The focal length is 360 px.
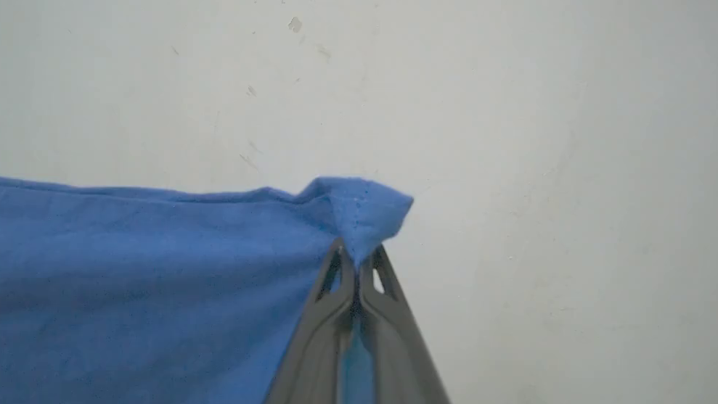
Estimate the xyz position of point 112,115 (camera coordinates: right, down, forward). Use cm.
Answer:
(-37.3, -13.1, 53.5)

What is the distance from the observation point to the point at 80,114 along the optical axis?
0.554 meters

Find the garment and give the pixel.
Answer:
[362,213]

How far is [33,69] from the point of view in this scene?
1.811 ft

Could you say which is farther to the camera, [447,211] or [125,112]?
[125,112]

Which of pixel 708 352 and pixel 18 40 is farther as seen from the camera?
pixel 18 40

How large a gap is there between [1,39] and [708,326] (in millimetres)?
1067

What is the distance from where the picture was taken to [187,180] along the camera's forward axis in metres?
0.532

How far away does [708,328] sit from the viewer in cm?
38.5

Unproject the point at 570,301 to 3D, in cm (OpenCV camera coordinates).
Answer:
(25.3, 11.9, 42.4)

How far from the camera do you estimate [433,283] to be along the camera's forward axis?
0.468 meters

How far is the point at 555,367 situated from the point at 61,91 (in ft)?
2.713

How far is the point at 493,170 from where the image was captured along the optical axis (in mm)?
404

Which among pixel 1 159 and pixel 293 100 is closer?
pixel 293 100

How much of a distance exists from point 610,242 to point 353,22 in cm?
37.7

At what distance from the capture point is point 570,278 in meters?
0.416

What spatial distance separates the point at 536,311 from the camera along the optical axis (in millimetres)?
441

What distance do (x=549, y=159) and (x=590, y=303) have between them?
0.596 feet
